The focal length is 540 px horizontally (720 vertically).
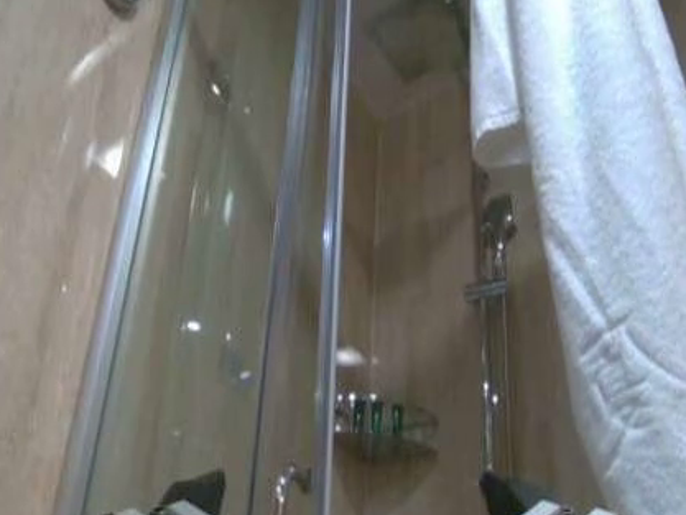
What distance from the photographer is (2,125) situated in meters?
0.838

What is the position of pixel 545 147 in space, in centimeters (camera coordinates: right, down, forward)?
(23.2, -9.5, 63.3)

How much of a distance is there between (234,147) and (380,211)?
0.977 meters

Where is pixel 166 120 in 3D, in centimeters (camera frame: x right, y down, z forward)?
(-35.1, -20.2, 106.7)

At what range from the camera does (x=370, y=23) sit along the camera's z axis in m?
1.345

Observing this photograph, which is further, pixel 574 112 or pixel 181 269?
pixel 181 269

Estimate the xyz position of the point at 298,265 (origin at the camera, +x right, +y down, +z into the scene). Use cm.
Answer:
(-5.9, 0.8, 69.9)

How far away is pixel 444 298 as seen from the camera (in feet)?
5.143

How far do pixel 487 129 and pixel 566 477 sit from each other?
793mm

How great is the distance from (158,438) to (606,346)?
0.577m

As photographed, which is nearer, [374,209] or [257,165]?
[257,165]

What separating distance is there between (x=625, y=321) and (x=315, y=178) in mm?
411

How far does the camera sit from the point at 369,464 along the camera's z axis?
1.510m

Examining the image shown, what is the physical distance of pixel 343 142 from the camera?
2.472ft

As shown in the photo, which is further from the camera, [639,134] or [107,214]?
[107,214]

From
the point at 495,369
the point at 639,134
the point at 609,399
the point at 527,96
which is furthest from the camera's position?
the point at 495,369

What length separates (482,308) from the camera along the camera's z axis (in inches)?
58.35

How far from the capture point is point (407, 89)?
5.099 feet

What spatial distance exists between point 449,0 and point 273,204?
2.470ft

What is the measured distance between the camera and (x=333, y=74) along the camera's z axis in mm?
814

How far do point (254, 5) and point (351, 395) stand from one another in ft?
2.586

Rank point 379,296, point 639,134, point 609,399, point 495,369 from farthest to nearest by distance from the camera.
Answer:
1. point 379,296
2. point 495,369
3. point 639,134
4. point 609,399

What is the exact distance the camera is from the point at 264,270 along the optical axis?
72.6 cm
